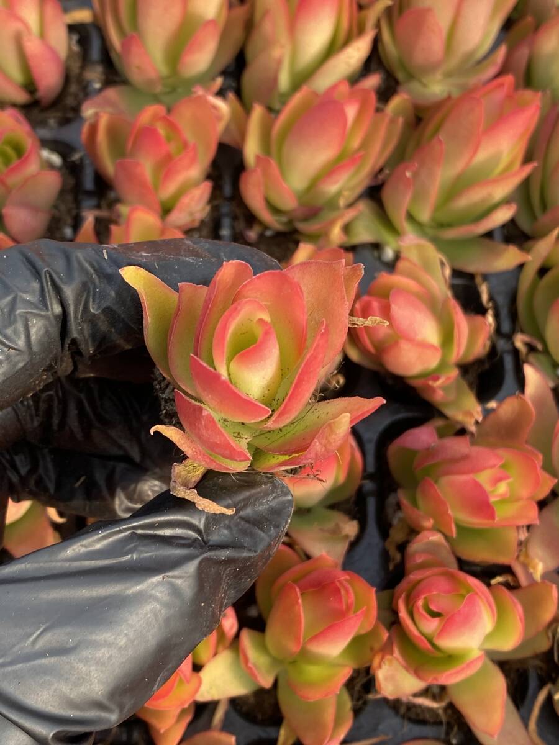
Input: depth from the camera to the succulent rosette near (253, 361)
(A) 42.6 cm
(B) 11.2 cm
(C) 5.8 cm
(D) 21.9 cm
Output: (D) 21.9 cm
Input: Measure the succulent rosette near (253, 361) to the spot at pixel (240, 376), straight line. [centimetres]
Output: 0.5 cm
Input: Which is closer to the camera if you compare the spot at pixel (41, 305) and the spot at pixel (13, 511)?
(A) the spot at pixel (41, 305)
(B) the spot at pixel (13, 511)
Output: (A) the spot at pixel (41, 305)
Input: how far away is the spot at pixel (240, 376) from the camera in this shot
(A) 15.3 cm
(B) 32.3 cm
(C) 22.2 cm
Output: (C) 22.2 cm
